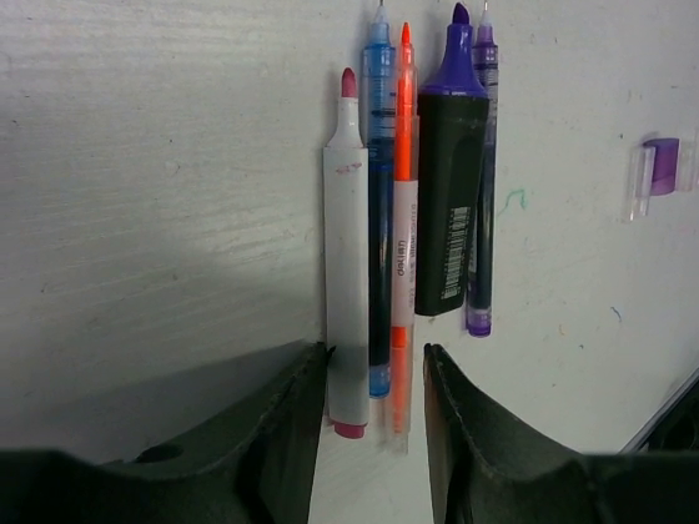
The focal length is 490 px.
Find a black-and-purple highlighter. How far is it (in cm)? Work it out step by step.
Location: (453, 101)
Opposite edges: (450, 310), (454, 8)
Size in the image = sqrt((454 - 450)^2 + (310 - 8)^2) = 302 px
Real size ≈ 9.7 cm
Depth = focal length * real size / size in the image = 490 * 9.7 / 302 = 15.7 cm
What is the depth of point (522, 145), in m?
0.200
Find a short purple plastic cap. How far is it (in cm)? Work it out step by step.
Location: (667, 147)
Opposite edges: (660, 139), (660, 195)
Size in the image = 195 - 139 = 56 px
Real size ≈ 3.2 cm
Depth = focal length * real size / size in the image = 490 * 3.2 / 56 = 28.0 cm
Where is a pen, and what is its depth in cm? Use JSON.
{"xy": [487, 51], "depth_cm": 16.2}
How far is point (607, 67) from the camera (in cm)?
23.4
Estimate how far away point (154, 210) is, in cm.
10.9
